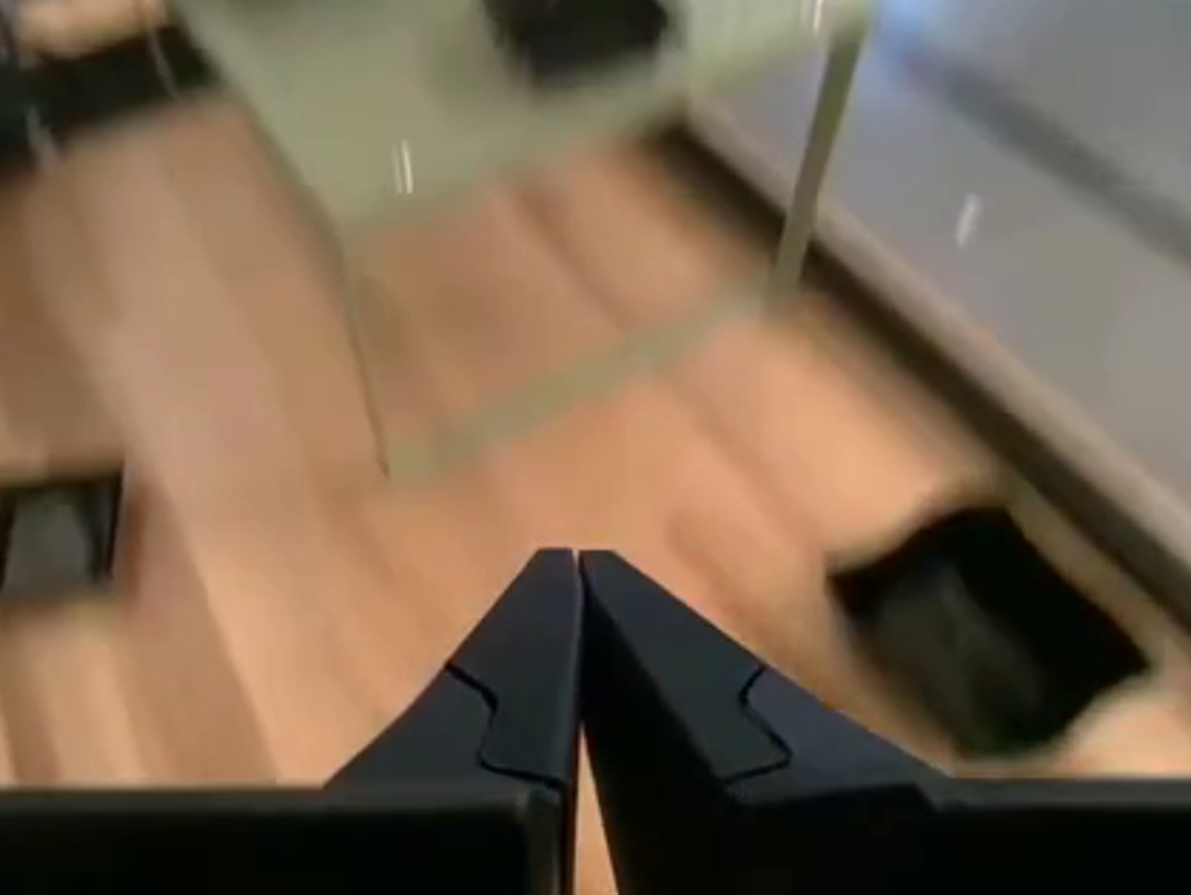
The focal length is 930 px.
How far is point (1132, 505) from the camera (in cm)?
36.2
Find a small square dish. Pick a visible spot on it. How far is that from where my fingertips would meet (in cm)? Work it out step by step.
Where the fingertips would meet: pixel (589, 588), depth: about 10.9 cm
Small square dish: pixel (579, 21), depth: about 31.2 cm
Forward = object depth - fingertip depth = 31.2 - 10.9 = 20.3 cm
Right of the fingertips: about 1.6 cm
Down from the fingertips: about -15.7 cm
Total distance = sqrt(forward^2 + right^2 + down^2) = sqrt(20.3^2 + 1.6^2 + (-15.7)^2) = 25.7 cm
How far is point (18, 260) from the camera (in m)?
0.493
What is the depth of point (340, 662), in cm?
35.7
